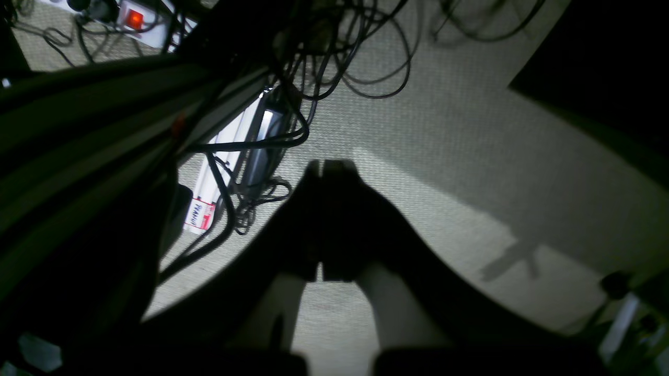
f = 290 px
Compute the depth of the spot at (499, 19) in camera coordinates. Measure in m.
0.474

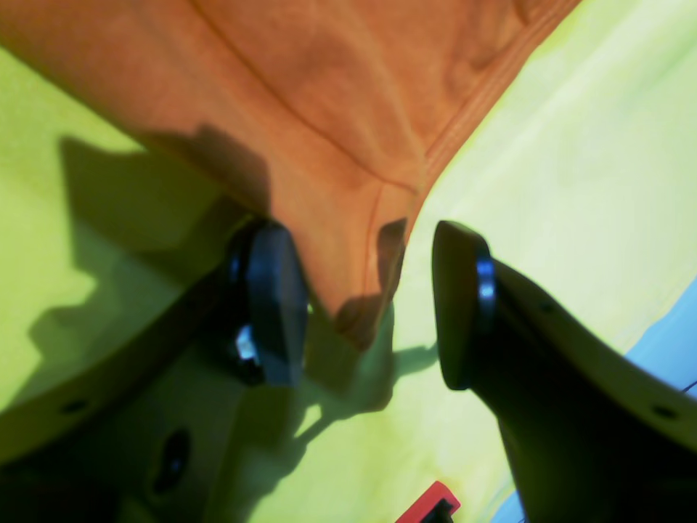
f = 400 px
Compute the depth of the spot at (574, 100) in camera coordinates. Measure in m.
0.151

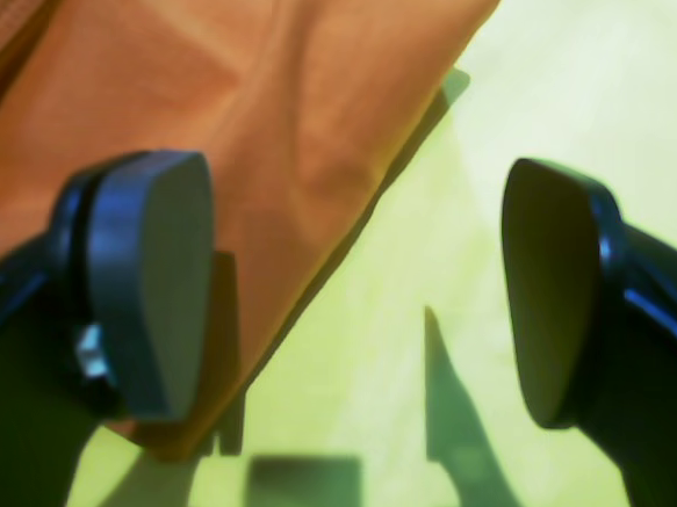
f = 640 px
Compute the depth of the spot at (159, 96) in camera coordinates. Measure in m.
0.168

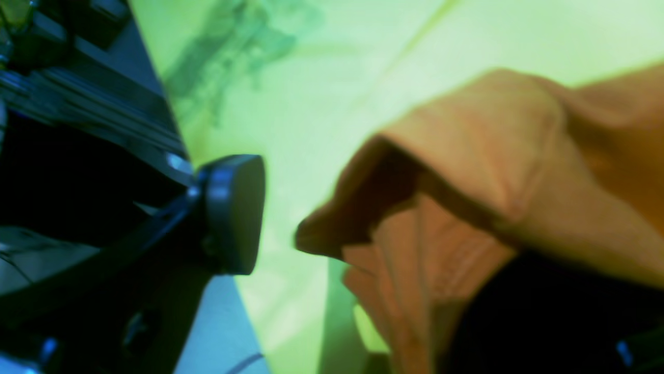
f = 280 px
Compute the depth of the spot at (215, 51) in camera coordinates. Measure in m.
0.347

